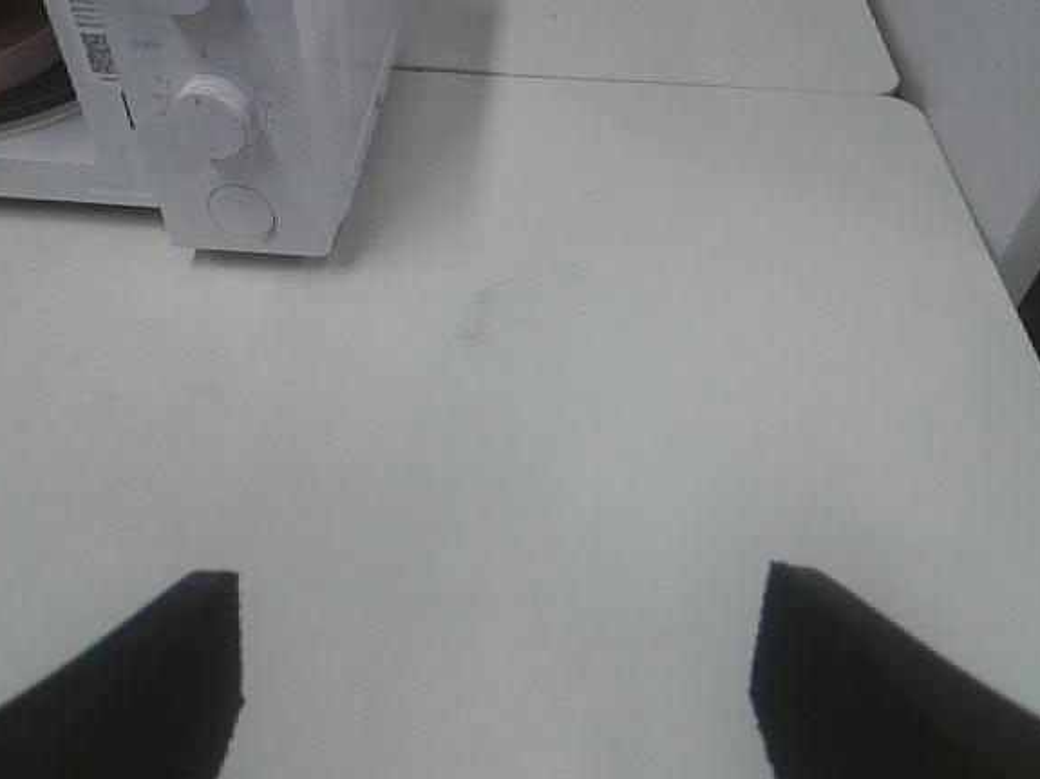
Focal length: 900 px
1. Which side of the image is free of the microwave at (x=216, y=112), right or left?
Right
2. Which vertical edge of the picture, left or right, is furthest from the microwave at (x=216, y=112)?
Right
